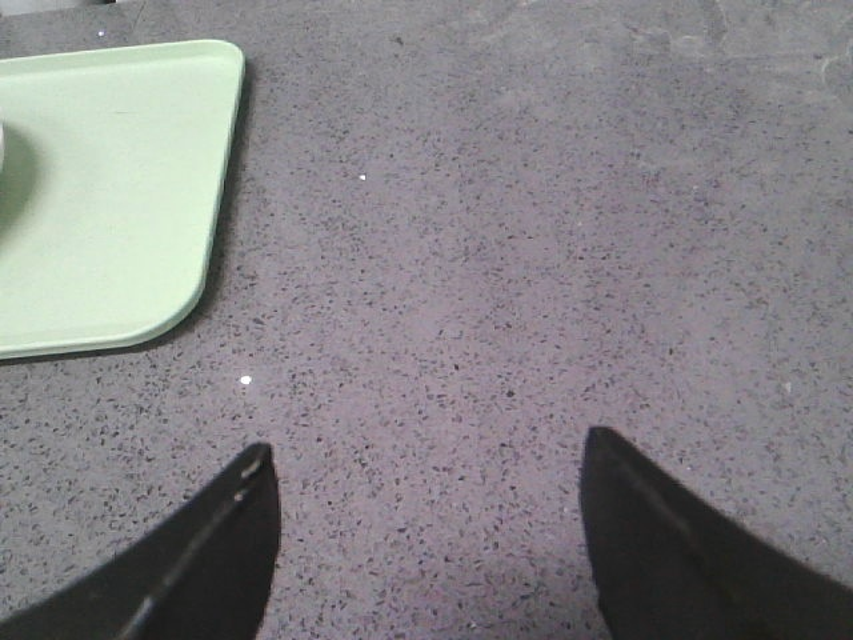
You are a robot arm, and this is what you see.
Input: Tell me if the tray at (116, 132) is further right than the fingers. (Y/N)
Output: N
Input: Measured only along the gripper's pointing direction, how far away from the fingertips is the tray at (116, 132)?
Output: About 33.2 cm
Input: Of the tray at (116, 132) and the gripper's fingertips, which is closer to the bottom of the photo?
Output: The gripper's fingertips
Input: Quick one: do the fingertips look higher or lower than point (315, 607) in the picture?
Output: Higher
